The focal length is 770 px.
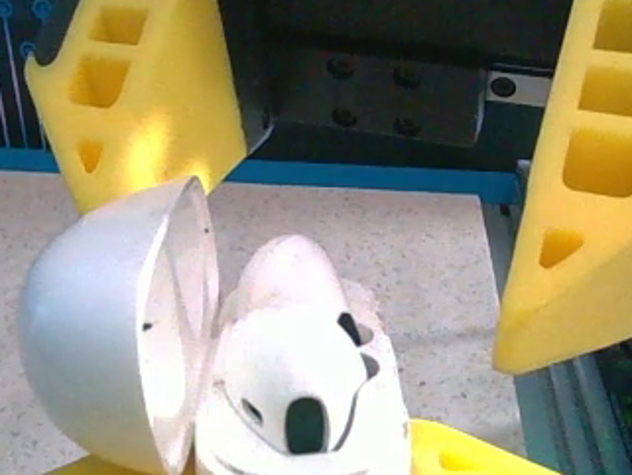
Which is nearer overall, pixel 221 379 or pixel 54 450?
pixel 221 379

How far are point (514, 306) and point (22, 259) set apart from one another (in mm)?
501

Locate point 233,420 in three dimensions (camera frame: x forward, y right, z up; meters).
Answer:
(0.070, -0.008, -0.016)

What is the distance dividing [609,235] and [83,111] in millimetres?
86

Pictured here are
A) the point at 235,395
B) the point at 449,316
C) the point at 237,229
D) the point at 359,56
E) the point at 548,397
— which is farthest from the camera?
the point at 237,229

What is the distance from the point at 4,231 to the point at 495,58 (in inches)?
19.56

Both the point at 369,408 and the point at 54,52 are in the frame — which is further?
the point at 54,52

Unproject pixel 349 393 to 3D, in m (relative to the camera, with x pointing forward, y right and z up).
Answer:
(0.071, 0.003, -0.014)

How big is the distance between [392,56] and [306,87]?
0.080 feet

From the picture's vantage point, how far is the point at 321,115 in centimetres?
18.9

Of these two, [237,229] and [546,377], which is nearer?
[546,377]

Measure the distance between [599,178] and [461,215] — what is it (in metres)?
0.493

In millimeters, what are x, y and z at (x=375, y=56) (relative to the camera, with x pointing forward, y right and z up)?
(171, 13, 41)

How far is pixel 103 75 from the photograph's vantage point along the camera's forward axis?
0.134 metres

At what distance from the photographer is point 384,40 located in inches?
6.72

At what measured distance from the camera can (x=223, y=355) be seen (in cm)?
7.5

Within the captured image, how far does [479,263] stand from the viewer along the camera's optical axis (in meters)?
0.548

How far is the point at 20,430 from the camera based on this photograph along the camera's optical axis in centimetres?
41.0

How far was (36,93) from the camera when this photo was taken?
0.134 metres

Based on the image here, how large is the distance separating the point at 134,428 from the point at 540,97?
0.140 m

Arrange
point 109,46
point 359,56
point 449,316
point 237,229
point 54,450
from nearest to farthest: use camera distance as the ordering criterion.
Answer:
point 109,46
point 359,56
point 54,450
point 449,316
point 237,229

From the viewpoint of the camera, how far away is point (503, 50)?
0.162 metres

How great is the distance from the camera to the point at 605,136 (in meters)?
0.109
